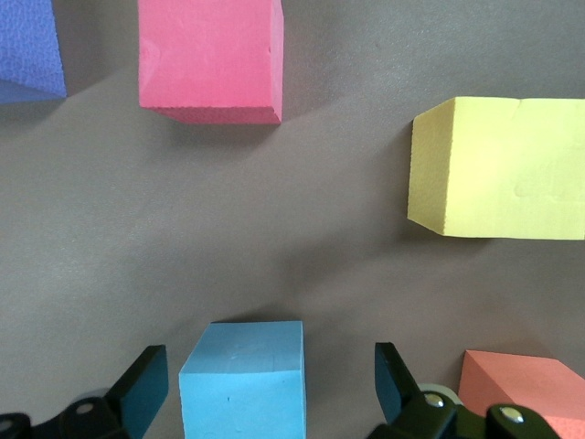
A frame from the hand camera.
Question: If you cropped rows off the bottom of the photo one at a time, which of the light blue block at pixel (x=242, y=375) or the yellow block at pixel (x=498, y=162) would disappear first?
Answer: the light blue block

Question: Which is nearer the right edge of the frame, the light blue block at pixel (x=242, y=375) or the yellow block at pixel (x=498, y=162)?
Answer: the yellow block

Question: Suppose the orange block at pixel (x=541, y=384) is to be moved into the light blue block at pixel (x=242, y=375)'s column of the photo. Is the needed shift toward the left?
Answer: yes

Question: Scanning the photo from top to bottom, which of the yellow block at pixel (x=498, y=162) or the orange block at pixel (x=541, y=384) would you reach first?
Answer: the yellow block

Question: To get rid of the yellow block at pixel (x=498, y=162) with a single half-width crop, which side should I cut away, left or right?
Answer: right

